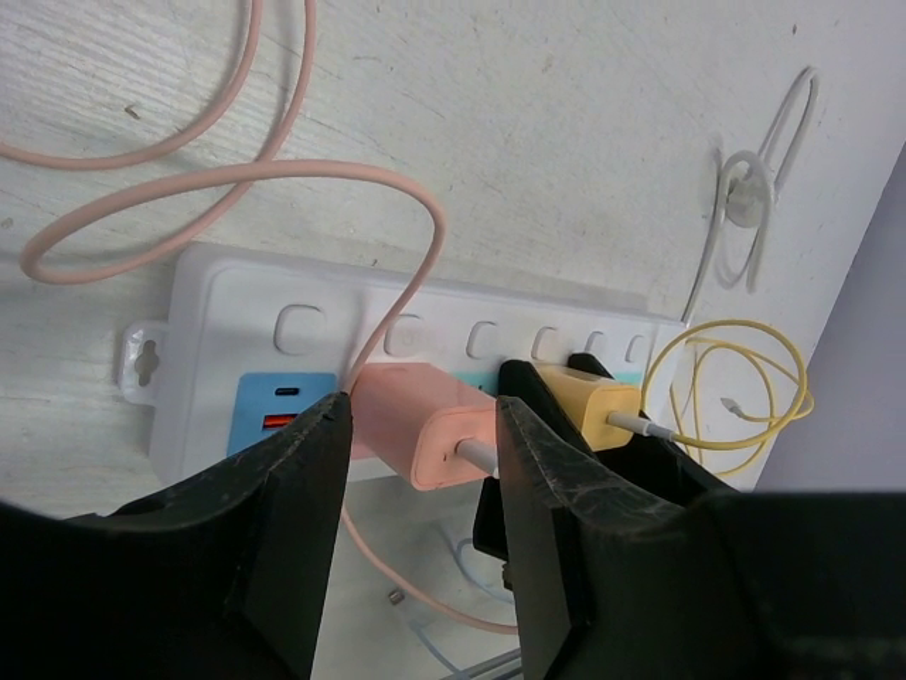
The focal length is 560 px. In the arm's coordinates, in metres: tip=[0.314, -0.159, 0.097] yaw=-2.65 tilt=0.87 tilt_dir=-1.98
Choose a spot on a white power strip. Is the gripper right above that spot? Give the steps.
White power strip: at (259, 322)
Going straight down, the gripper lands at: (330, 356)
Gap right in the picture ≈ -0.022 m
Gap up in the picture ≈ 0.018 m
Picture right, in the arm's axes = (cos(yaw), sin(yaw)) = (cos(-2.65), sin(-2.65)) = (-0.882, -0.472)
Picture up, in the arm's axes = (-sin(yaw), cos(yaw)) = (0.472, -0.882)
Move = gap right × picture right + gap up × picture up = -0.022 × (-0.882, -0.472) + 0.018 × (0.472, -0.882) = (0.028, -0.005) m
New position = tip + move = (0.314, -0.159) + (0.028, -0.005) = (0.342, -0.164) m
Distance to move = √(0.028² + (-0.005)²) = 0.028 m
Lined up (within 0.02 m)? 0.028 ≥ 0.02, so no
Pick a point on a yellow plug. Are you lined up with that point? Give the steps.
Yellow plug: at (586, 397)
Going straight down, the gripper lands at: (330, 356)
Gap right in the picture ≈ 0.089 m
Gap up in the picture ≈ -0.032 m
Picture right, in the arm's axes = (cos(yaw), sin(yaw)) = (cos(-2.65), sin(-2.65)) = (-0.882, -0.472)
Picture up, in the arm's axes = (-sin(yaw), cos(yaw)) = (0.472, -0.882)
Move = gap right × picture right + gap up × picture up = 0.089 × (-0.882, -0.472) + (-0.032) × (0.472, -0.882) = (-0.094, -0.014) m
New position = tip + move = (0.314, -0.159) + (-0.094, -0.014) = (0.220, -0.173) m
Distance to move = √((-0.094)² + (-0.014)²) = 0.095 m
Lined up (within 0.02 m)? 0.095 ≥ 0.02, so no
